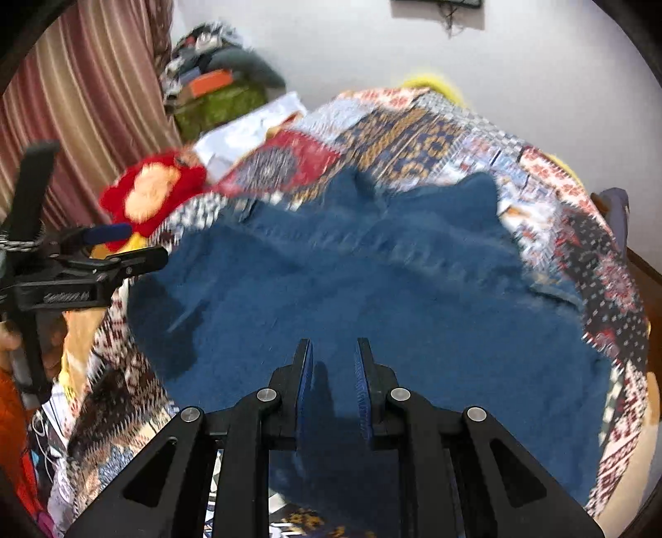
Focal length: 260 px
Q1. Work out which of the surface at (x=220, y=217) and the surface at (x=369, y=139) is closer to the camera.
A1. the surface at (x=220, y=217)

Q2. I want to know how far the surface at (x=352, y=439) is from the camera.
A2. 12.9cm

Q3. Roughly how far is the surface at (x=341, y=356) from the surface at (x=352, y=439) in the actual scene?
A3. 5.7cm

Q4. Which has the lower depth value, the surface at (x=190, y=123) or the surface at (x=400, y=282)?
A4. the surface at (x=400, y=282)

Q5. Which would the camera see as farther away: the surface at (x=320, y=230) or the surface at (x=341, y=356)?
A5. the surface at (x=320, y=230)

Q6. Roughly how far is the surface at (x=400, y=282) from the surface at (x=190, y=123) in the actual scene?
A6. 159.0cm

